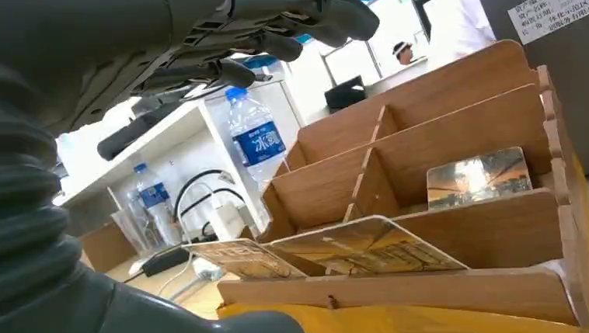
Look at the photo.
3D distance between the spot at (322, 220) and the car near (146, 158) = No car visible
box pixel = (429, 291)
